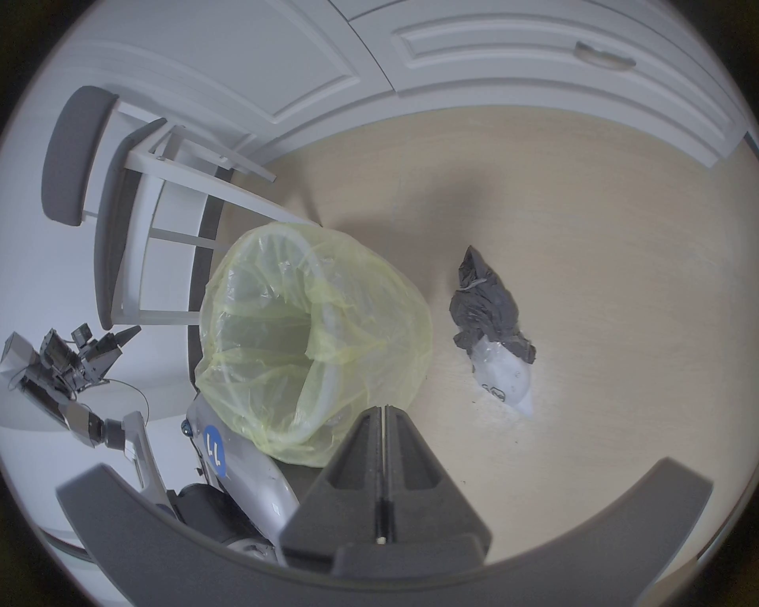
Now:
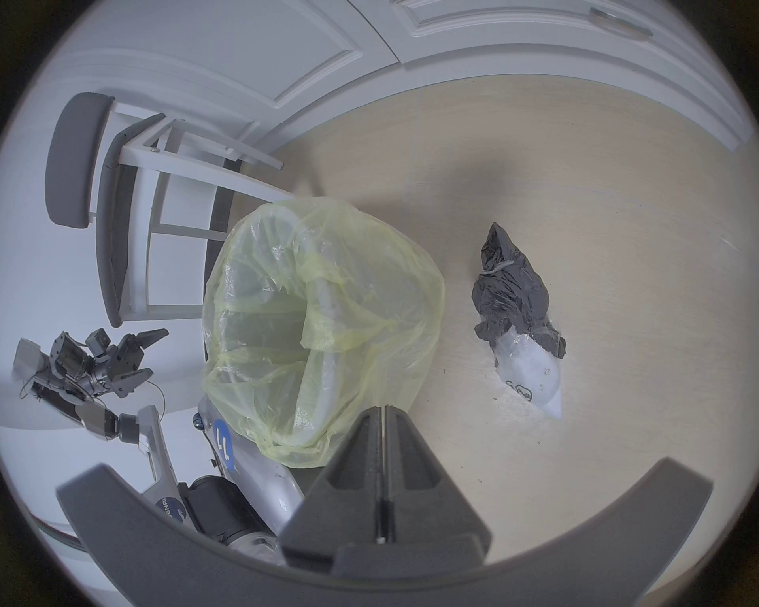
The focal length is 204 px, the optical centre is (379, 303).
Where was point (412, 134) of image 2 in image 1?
[400, 158]
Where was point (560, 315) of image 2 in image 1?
[531, 325]
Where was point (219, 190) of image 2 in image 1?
[212, 199]
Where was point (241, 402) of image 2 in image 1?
[241, 403]
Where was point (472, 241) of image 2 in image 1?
[452, 259]
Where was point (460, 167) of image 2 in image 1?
[443, 192]
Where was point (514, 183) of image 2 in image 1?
[491, 208]
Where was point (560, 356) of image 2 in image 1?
[530, 361]
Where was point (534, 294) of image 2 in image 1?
[503, 307]
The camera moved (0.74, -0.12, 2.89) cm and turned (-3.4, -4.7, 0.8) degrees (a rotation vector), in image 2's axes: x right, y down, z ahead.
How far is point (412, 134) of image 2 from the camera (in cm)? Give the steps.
In image 1: (400, 158)
Lens distortion: too large to triangulate
Estimated depth ≈ 33.3 cm
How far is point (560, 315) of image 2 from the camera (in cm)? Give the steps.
In image 1: (531, 325)
Lens distortion: too large to triangulate
Estimated depth ≈ 22.4 cm
